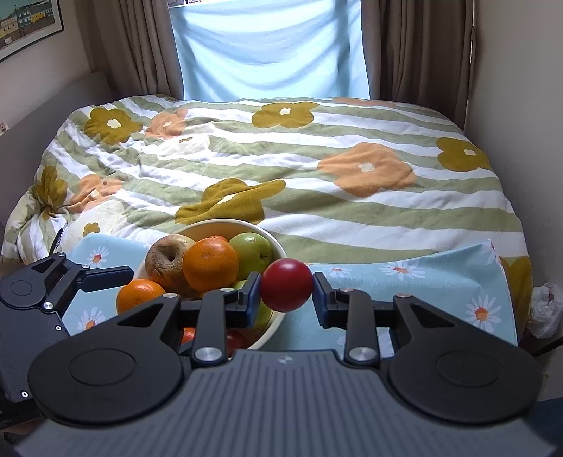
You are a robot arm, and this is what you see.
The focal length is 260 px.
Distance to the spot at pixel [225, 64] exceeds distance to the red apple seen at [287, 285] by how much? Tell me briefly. Roughly 121.7 centimeters farther from the camera.
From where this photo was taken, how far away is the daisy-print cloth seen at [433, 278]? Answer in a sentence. It's 28.8 centimeters away.
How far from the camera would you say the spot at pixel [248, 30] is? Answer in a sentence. I'd say 118.6 centimeters.
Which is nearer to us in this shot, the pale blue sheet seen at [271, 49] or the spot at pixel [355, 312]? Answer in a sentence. The closer one is the spot at pixel [355, 312].
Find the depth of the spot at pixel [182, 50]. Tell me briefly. Estimated at 129.2 centimeters.
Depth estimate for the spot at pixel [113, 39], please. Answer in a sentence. The camera is 105.9 centimeters from the spot at pixel [113, 39].
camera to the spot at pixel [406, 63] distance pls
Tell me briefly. Somewhere near 102.5 centimeters.
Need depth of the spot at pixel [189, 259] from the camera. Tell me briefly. Around 24.5 centimeters.
